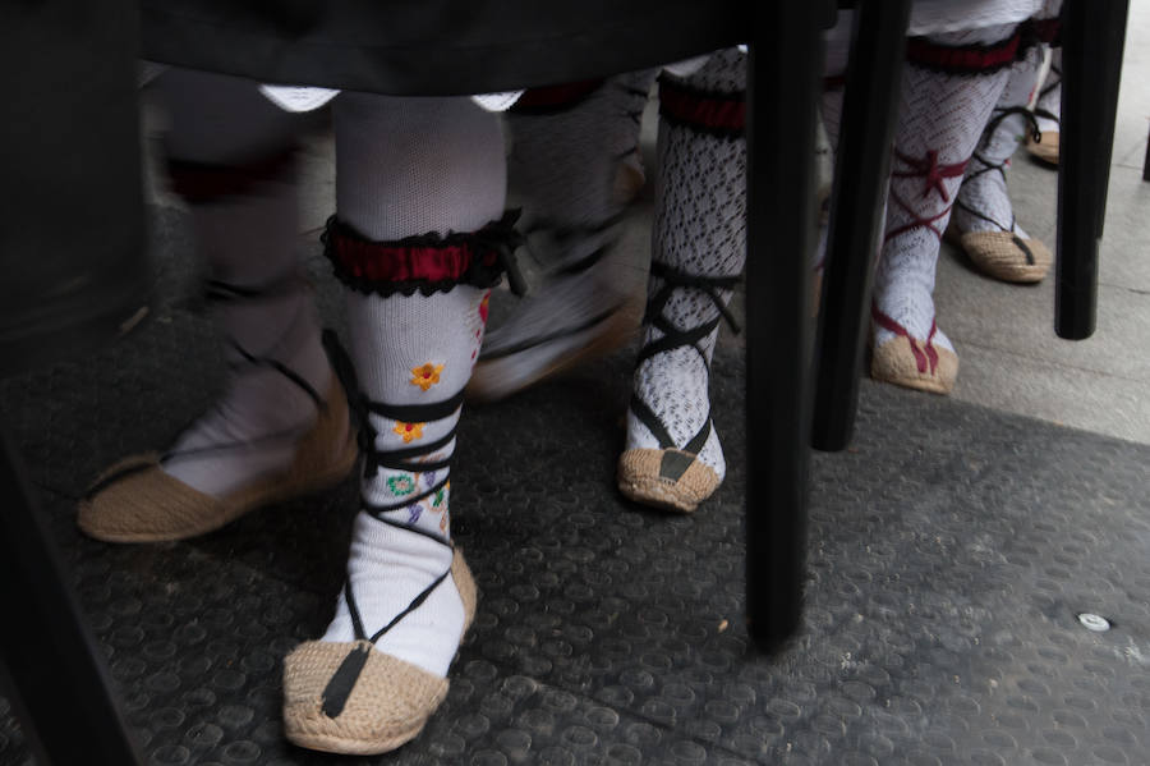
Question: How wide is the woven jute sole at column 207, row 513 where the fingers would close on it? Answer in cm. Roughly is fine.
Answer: Approximately 8 centimeters

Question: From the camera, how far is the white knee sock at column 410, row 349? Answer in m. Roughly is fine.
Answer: Approximately 1.23 meters

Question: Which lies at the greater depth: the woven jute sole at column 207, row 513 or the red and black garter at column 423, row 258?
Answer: The woven jute sole

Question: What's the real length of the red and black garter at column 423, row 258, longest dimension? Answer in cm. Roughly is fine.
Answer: Approximately 12 centimeters

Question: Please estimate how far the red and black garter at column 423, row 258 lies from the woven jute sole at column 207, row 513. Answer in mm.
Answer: Approximately 353 millimeters

